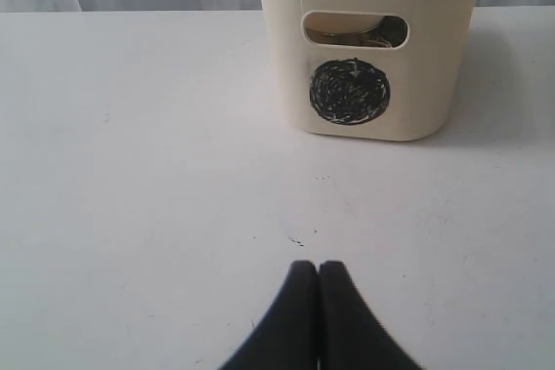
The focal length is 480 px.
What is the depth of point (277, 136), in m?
0.439
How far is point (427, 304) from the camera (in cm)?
29.0
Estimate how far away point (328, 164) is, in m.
0.403
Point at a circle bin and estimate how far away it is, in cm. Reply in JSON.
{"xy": [387, 94], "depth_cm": 38.5}
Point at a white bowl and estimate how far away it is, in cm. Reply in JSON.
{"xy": [335, 23], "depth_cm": 37.7}
